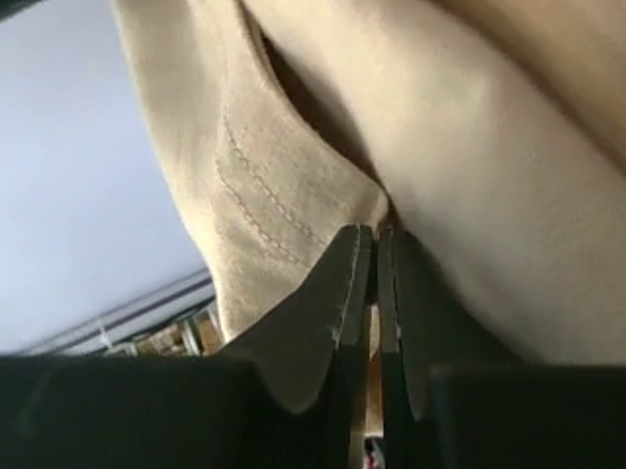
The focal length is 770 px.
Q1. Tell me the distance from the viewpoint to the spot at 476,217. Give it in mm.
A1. Seen from the camera, the spot at 476,217 lies at a depth of 92 mm.

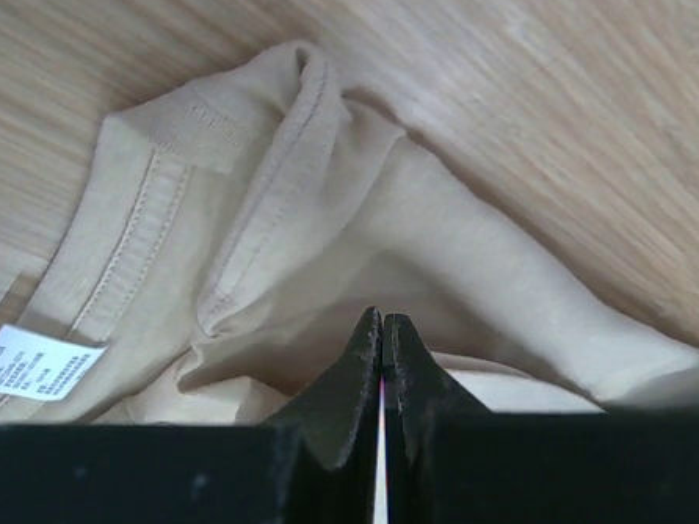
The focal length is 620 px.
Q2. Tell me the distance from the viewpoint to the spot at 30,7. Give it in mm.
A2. Seen from the camera, the spot at 30,7 lies at a depth of 140 mm.

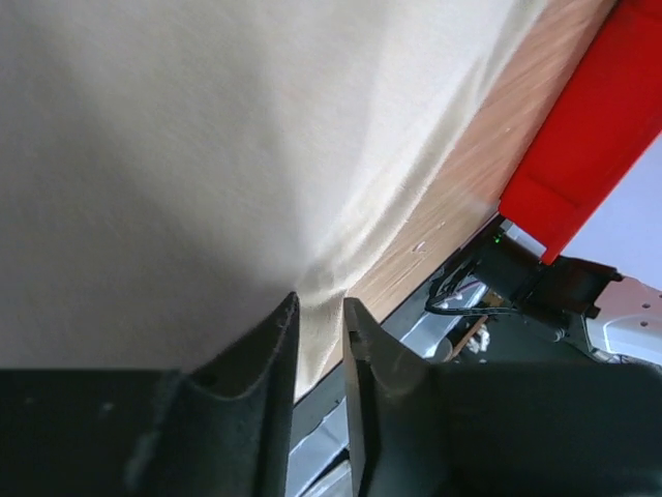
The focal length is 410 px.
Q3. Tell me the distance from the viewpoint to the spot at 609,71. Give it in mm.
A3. Seen from the camera, the spot at 609,71 lies at a depth of 305 mm.

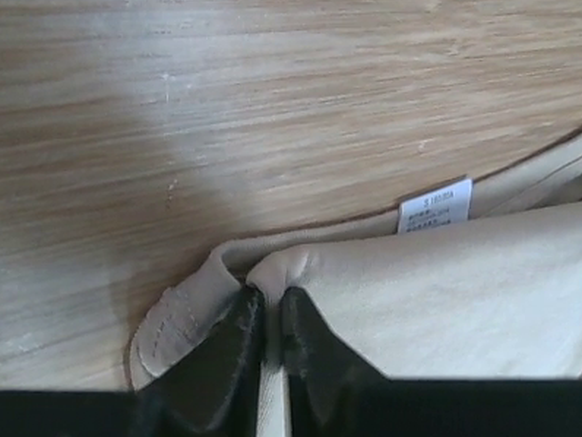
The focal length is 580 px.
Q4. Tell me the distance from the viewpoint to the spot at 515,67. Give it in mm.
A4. Seen from the camera, the spot at 515,67 lies at a depth of 166 mm.

